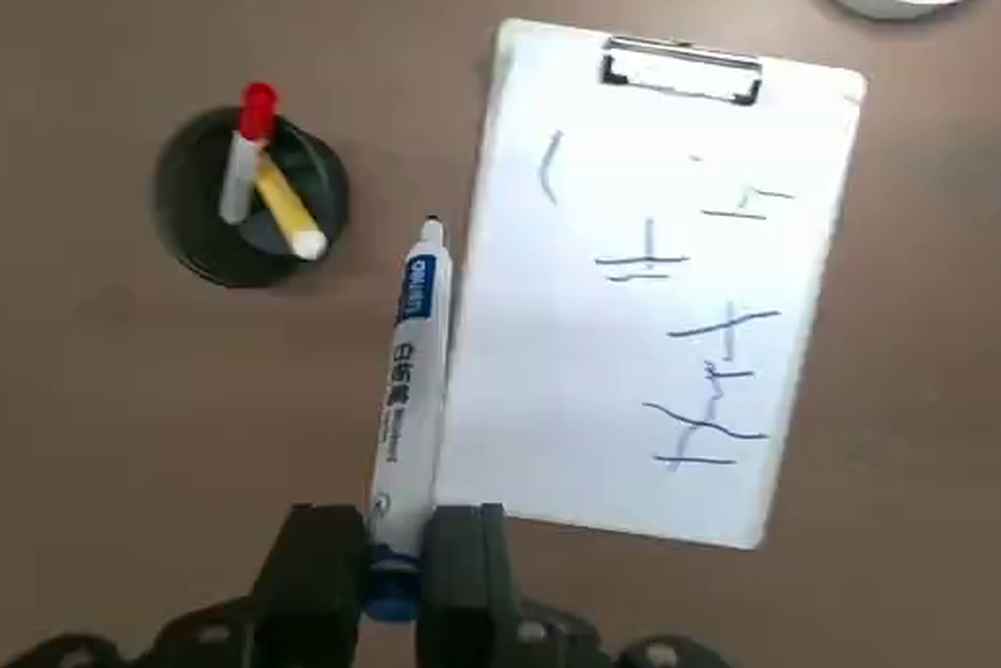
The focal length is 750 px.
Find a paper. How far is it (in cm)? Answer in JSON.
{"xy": [648, 247], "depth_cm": 46.4}
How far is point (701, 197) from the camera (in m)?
0.458
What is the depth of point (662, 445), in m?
0.485
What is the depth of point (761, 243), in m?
0.462
